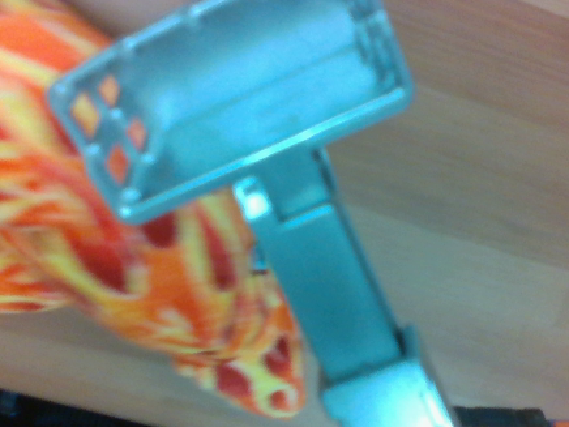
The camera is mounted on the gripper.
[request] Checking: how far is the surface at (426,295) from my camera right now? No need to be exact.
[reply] 35cm
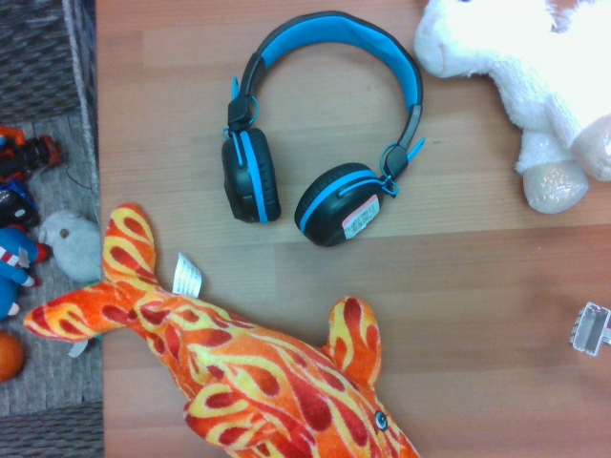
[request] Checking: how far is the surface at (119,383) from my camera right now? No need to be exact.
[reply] 43cm
